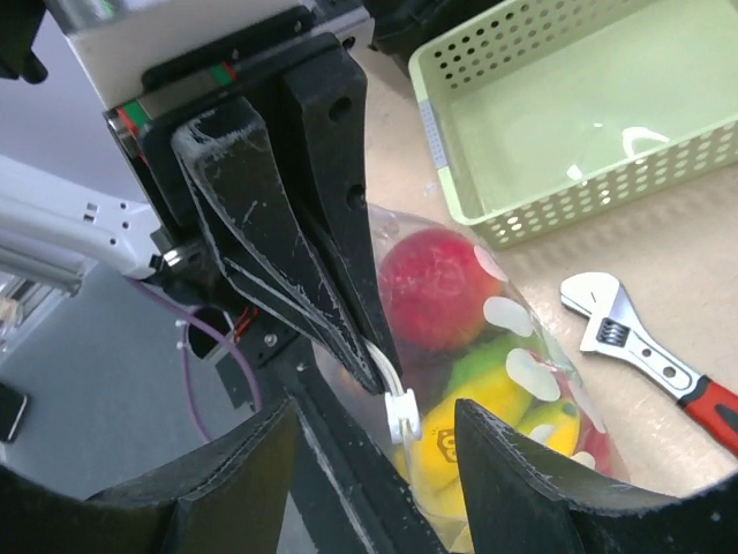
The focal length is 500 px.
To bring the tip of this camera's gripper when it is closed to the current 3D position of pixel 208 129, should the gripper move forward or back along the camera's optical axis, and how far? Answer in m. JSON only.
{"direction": "back", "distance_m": 0.023}

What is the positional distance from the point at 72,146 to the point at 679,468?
76.1cm

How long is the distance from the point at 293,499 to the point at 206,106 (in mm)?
445

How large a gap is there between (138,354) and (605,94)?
0.629m

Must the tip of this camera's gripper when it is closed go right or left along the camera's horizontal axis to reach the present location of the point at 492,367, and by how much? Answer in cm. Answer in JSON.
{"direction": "right", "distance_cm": 5.9}

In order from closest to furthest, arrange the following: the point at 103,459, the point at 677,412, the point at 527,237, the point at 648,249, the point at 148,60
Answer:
the point at 148,60 → the point at 677,412 → the point at 648,249 → the point at 527,237 → the point at 103,459

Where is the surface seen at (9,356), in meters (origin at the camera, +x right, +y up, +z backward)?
(-0.585, -0.128, -0.815)

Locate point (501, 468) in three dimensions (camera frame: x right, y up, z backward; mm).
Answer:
(24, -34, -88)

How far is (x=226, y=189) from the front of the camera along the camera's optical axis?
0.132m

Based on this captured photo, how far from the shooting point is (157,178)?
138mm

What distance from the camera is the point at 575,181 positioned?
0.373m

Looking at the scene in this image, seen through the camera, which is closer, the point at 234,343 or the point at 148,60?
the point at 148,60

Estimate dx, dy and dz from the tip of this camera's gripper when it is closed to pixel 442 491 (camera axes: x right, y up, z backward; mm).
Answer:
(33, -61, -82)

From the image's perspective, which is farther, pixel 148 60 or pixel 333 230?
pixel 333 230

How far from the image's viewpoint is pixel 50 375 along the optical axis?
74.4 cm

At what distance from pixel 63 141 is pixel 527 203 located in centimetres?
60.1

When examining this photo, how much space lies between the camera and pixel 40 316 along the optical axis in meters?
0.811

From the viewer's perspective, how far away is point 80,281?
0.787 meters

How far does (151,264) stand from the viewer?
465 millimetres

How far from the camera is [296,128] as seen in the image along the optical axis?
0.137 meters

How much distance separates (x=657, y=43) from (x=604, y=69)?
0.050 meters

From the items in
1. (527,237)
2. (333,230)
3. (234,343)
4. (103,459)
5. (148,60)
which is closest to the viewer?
(148,60)

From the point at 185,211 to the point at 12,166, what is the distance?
0.339m

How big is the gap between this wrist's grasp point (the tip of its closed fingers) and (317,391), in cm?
38.4

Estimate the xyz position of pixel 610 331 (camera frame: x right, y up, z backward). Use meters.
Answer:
(0.192, -0.044, -0.393)

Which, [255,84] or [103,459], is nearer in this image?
[255,84]

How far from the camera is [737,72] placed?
0.421 metres
